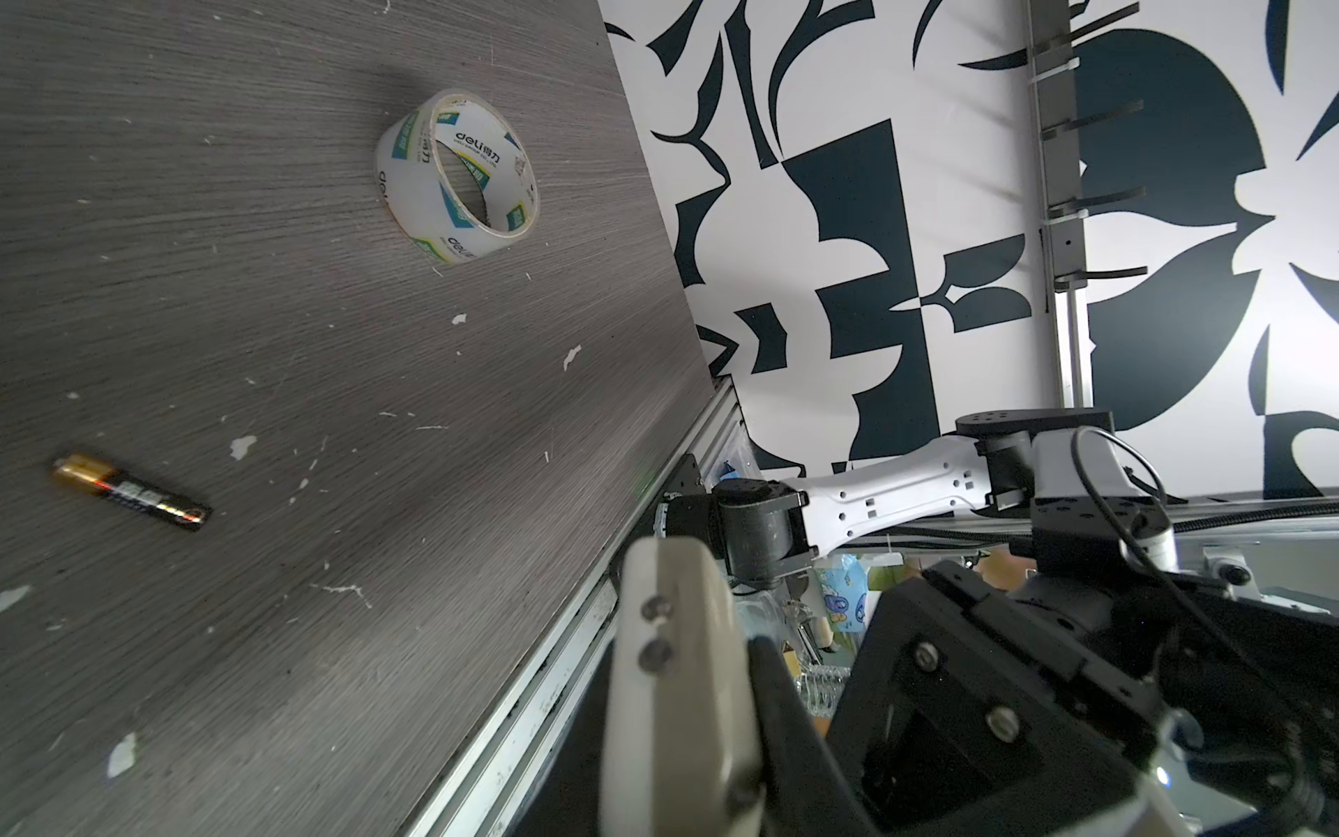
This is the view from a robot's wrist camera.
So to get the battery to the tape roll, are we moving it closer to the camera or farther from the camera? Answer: farther
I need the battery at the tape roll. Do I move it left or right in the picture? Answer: right
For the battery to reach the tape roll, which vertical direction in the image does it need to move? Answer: up
